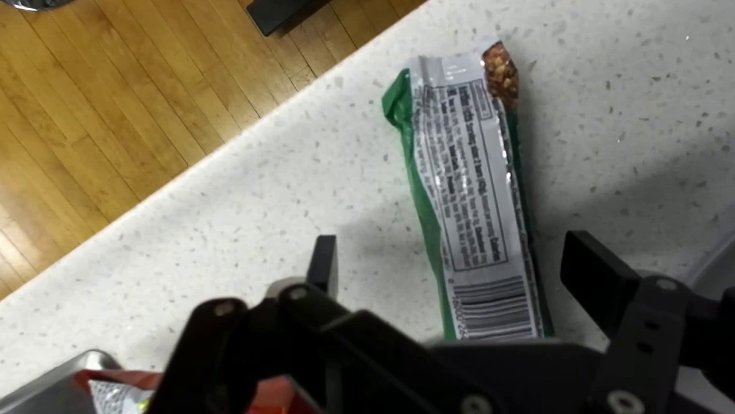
Q: is the spot at pixel (x=652, y=117) more distant from the lens than the spot at pixel (x=26, y=188)
A: Nope
Q: Quick one: the spot at pixel (x=654, y=379) nearer the lens than the spot at pixel (x=703, y=229)?
A: Yep
Q: In this image, is the spot at pixel (x=300, y=226) over 400 mm away from the camera?
A: Nope
Q: In three-dimensional space, how far apart are the spot at pixel (x=703, y=229) and the spot at pixel (x=652, y=117)?
A: 51 mm
Q: I'd like the distance from the camera to the spot at pixel (x=145, y=313).
A: 198 mm
Q: Is the spot at pixel (x=5, y=354) nearer than 90 mm to the camera or not?
A: Nope
